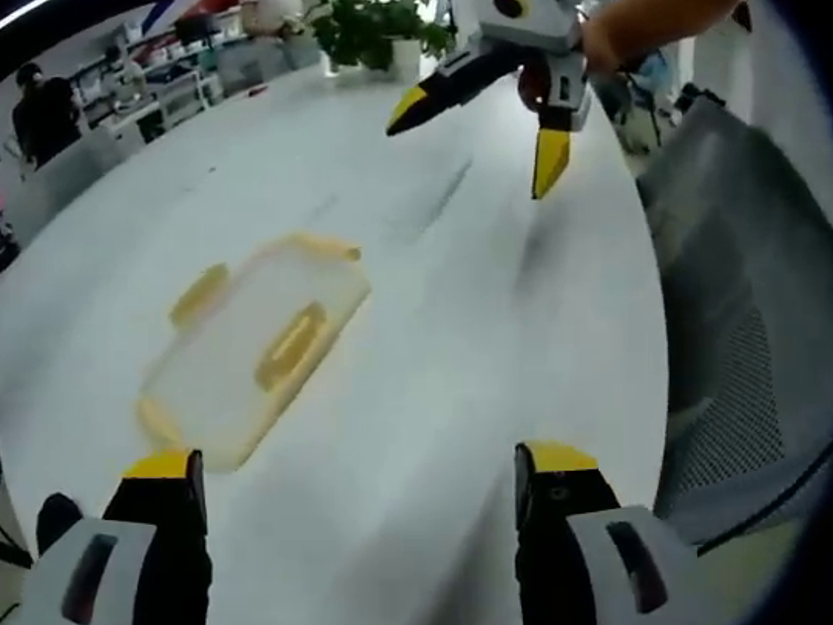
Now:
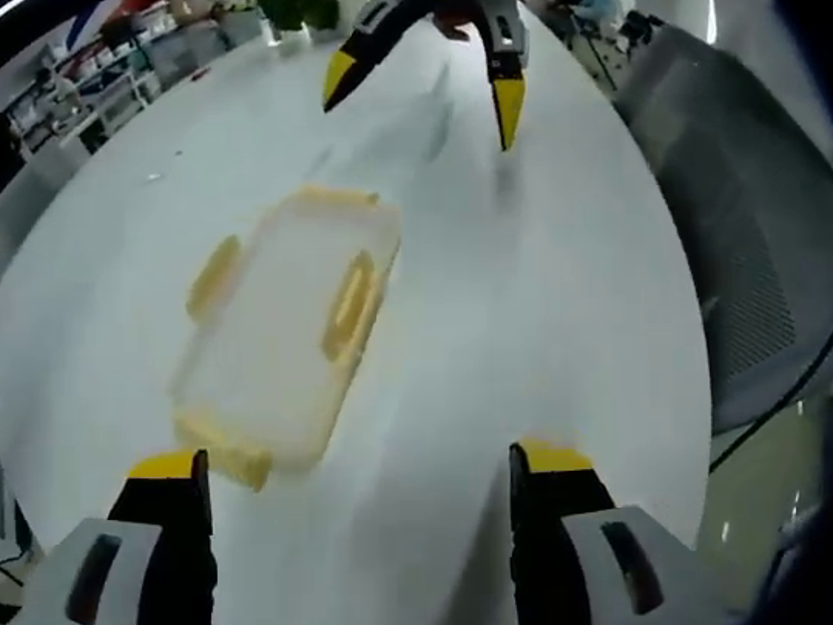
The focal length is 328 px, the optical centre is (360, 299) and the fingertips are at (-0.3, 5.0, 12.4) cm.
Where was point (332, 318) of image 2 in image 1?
[269, 354]
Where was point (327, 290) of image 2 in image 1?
[277, 329]
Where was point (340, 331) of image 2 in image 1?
[277, 365]
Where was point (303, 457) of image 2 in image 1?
[225, 463]
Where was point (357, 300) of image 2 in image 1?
[300, 342]
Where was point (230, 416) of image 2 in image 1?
[184, 416]
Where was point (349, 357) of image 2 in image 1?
[284, 389]
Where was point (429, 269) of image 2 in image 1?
[398, 318]
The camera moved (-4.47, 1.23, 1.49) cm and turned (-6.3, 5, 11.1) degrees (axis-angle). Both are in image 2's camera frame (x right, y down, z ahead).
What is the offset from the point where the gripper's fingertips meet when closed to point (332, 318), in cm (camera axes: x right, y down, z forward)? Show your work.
Same point in image 1: (269, 354)
Lens distortion: small
Corrected for the turn = (269, 354) rotated by (6.3, -5, -11.1) degrees = (248, 338)
Shift in x = 248 - 332 = -84 px
Pixels from centre = 248 - 360 = -112 px
Depth = (focal length * move right - pixels from centre * move ahead) / shift = (328 * (-4.47) - (-112) * 1.49) / (-84) = (-1466.16 - (-166.88)) / (-84) = -1299.28 / (-84) = 15.5 cm
Right of the camera = (x - centre x) * depth / focal length = (332 - 360) * 15.5 / 328 = -1.3 cm
Down from the camera = (y - centre y) * depth / focal length = (318 - 299) * 15.5 / 328 = 0.9 cm
Offset = (right, down, depth) - fingertips = (-1.3, 0.9, 15.5) - (-0.3, 5.0, 12.4) = (-1.0, -4.1, 3.1) cm
Would the fingertips close on that exact spot? no
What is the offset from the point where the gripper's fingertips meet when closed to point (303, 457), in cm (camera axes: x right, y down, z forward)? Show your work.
Same point in image 1: (225, 463)
Lens distortion: too large to triangulate
Estimated depth ~ 14.9 cm
Right of the camera ~ -2.9 cm
Down from the camera ~ 7.9 cm
Offset = (right, down, depth) - fingertips = (-2.9, 7.9, 14.9) - (-0.3, 5.0, 12.4) = (-2.6, 2.9, 2.5) cm
Would the fingertips close on that exact spot? no
